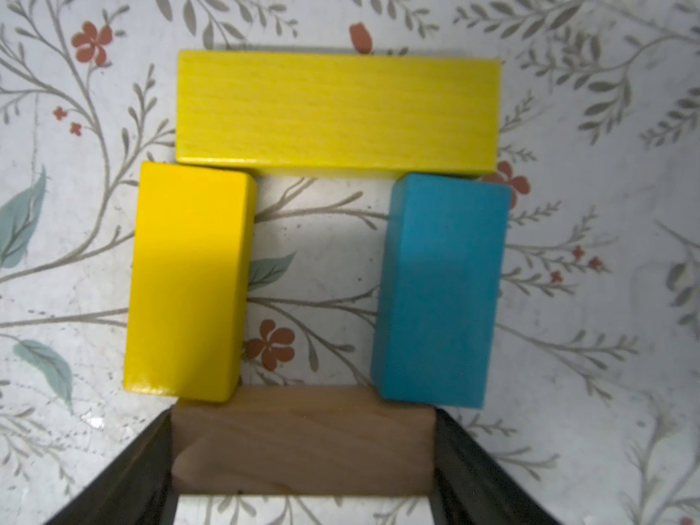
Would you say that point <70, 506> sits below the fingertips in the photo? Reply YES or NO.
YES.

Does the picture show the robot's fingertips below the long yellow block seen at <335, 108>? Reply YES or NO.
YES.

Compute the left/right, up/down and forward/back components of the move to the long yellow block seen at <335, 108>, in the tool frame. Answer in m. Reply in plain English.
In the tool frame, the offset from the fingertips to the long yellow block seen at <335, 108> is 0.007 m to the right, 0.086 m up and 0.027 m forward.

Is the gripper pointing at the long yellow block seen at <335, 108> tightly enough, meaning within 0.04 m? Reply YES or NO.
NO.

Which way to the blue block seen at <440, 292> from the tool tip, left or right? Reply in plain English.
The side of the gripper that the blue block seen at <440, 292> is on is the right.

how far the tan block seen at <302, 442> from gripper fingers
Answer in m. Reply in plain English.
Measured from the fingertips, the tan block seen at <302, 442> is 0.013 m away.

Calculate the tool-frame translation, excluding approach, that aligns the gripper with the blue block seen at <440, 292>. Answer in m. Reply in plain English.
To center the blue block seen at <440, 292> on the tool axis, the gripper moves 0.037 m to the right and 0.043 m up.

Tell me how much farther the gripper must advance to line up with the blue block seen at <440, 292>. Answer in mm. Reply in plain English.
Depth-wise, along the approach, the blue block seen at <440, 292> lies in front of the fingers by 8 mm.

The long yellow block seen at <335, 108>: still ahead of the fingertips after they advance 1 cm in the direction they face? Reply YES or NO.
YES.

